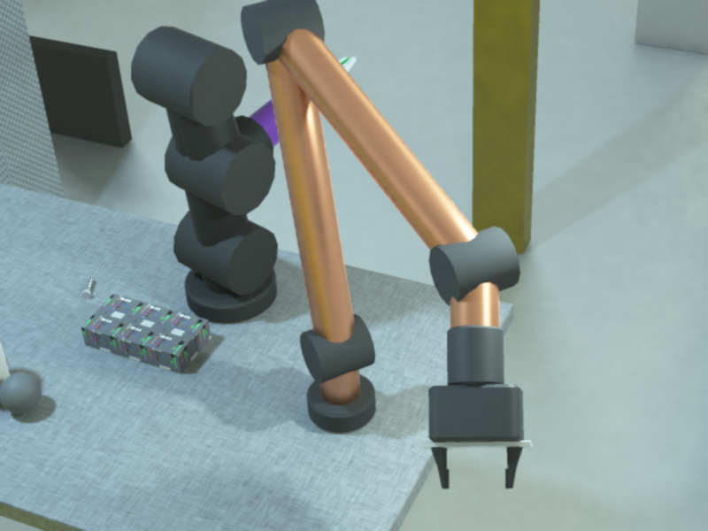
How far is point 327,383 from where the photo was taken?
1.741 metres

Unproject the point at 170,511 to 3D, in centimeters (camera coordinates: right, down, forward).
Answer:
(-23.2, 31.1, 166.9)

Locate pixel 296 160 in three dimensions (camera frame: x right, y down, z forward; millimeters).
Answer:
(-69, -126, 1588)

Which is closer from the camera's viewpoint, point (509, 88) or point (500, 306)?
point (500, 306)

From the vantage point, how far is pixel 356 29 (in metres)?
4.305

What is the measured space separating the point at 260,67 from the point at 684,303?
1.636 m

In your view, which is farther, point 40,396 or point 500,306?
point 500,306

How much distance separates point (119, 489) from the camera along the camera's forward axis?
1.703m

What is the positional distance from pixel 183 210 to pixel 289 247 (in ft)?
1.135

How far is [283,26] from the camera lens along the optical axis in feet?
4.943

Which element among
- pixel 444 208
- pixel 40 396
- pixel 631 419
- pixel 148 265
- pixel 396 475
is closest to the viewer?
pixel 444 208

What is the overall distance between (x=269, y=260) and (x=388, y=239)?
1.443 meters

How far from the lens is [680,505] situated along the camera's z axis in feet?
8.606

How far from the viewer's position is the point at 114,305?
76.70 inches

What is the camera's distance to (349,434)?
1762 millimetres

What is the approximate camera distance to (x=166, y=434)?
177.9cm

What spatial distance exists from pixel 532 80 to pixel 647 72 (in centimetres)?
109.1
